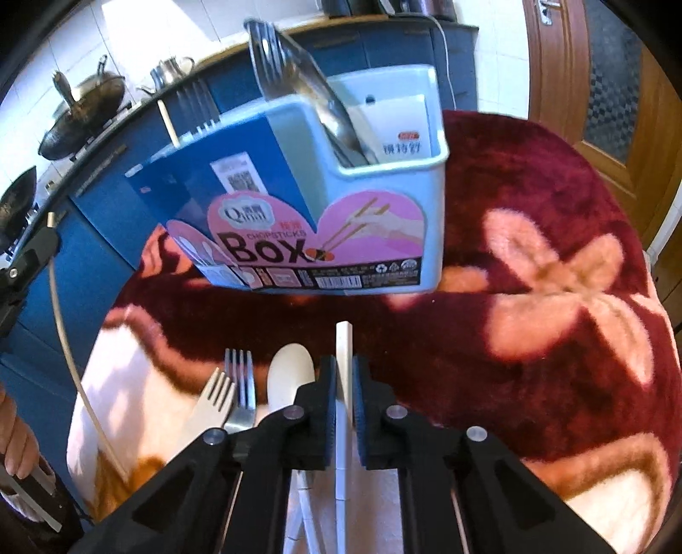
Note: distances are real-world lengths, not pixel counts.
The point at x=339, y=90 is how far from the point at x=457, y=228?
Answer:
Roughly 5.0 inches.
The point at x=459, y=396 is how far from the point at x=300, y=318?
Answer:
Roughly 4.0 inches.
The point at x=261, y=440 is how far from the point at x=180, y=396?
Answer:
Roughly 5.0 inches.
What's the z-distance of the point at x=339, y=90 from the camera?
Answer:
The point at x=339, y=90 sits about 4.5 inches away.
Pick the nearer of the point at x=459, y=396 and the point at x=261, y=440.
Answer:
The point at x=261, y=440, it seems.
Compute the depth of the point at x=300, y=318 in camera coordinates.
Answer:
It's roughly 6.3 inches from the lens.
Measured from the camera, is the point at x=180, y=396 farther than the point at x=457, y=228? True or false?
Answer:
false
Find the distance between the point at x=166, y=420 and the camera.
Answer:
Roughly 5.5 inches.
